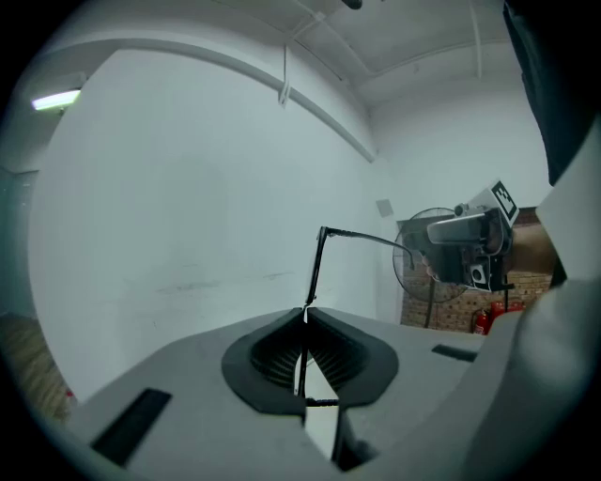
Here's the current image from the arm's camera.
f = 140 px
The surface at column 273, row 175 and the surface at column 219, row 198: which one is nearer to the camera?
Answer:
The surface at column 219, row 198, by the look of it.
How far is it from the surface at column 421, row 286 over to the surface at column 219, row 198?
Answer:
About 1927 millimetres, straight-line.
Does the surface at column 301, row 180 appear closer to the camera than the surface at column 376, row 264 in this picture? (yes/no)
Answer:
yes
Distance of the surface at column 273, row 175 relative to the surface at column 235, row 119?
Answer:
About 316 millimetres, straight-line.
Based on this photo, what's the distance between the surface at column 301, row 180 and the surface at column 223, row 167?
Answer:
Roughly 397 millimetres in a straight line.
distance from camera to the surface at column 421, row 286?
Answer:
That's 1257 millimetres.
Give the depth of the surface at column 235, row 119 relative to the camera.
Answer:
About 484 millimetres.
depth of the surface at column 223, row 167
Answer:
Roughly 468 millimetres from the viewpoint.
